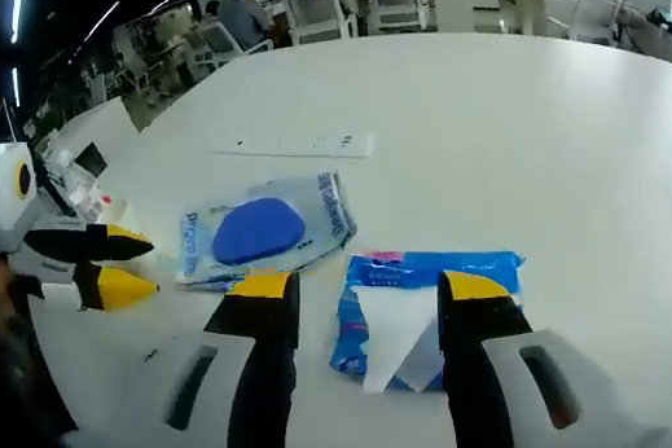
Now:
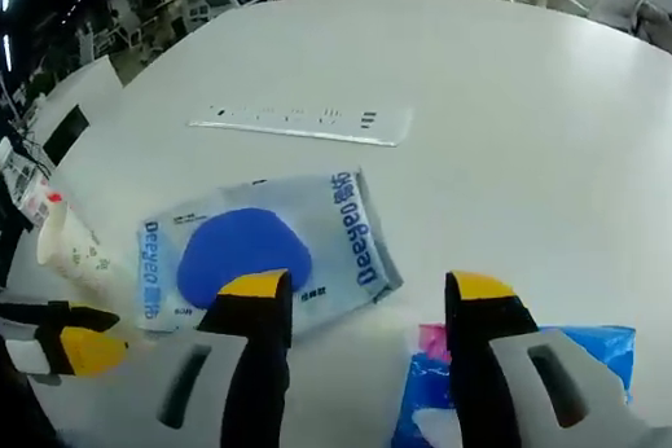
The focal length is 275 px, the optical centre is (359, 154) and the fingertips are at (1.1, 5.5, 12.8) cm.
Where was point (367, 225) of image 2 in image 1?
[338, 200]
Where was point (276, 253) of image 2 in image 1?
[282, 225]
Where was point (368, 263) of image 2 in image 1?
[338, 222]
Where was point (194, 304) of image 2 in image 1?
[224, 262]
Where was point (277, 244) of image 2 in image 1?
[283, 218]
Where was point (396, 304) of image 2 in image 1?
[358, 249]
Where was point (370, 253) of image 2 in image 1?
[339, 215]
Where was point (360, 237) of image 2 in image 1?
[333, 207]
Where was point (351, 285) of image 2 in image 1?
[328, 237]
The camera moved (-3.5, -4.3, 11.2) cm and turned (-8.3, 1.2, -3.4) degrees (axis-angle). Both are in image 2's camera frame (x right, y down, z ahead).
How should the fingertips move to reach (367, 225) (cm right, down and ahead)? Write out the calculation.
Same point in image 1: (338, 200)
Lens distortion: small
With the camera's turn undone = (338, 200) rotated by (8.3, -1.2, 3.4) degrees = (331, 158)
Disparity in y = 158 - 225 = -67 px
Pixels from centre = 158 - 154 = 4 px
Depth = (focal length · move down - pixels from centre · move ahead) / disparity = (275 · (-4.3) - 4 · 11.2) / (-67) = (-1182.5 - 44.8) / (-67) = -1227.3 / (-67) = 18.3 cm
Right of the camera ≈ 0.5 cm
Down from the camera ≈ 4.9 cm
From the fingertips = (right, down, depth) - fingertips = (0.5, 4.9, 18.3) - (1.1, 5.5, 12.8) = (-0.6, -0.6, 5.5) cm
If I closed now, would that point be between the fingertips? no
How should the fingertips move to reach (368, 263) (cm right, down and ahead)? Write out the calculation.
Same point in image 1: (338, 222)
Lens distortion: small
With the camera's turn undone = (338, 222) rotated by (8.3, -1.2, 3.4) degrees = (330, 180)
Disparity in y = 180 - 263 = -83 px
Pixels from centre = 180 - 154 = 26 px
Depth = (focal length · move down - pixels from centre · move ahead) / disparity = (275 · (-4.3) - 26 · 11.2) / (-83) = (-1182.5 - 291.2) / (-83) = -1473.7 / (-83) = 17.8 cm
Right of the camera ≈ 0.6 cm
Down from the camera ≈ 7.5 cm
From the fingertips = (right, down, depth) - fingertips = (0.6, 7.5, 17.8) - (1.1, 5.5, 12.8) = (-0.5, 2.0, 5.0) cm
If I closed now, would that point be between the fingertips? no
